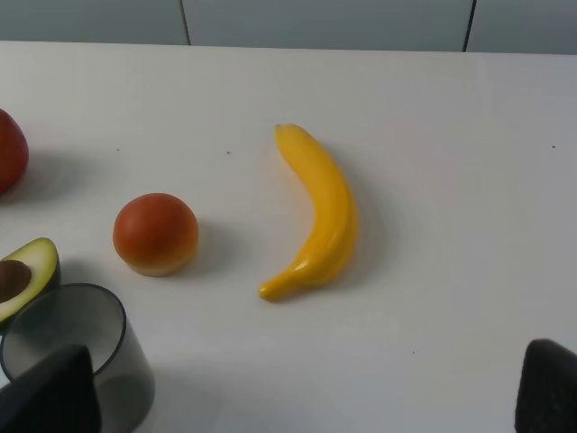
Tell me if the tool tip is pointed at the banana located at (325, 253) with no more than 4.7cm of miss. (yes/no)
No
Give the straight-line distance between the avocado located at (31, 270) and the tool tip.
357mm, roughly.
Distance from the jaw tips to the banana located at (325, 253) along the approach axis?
Still 282mm.
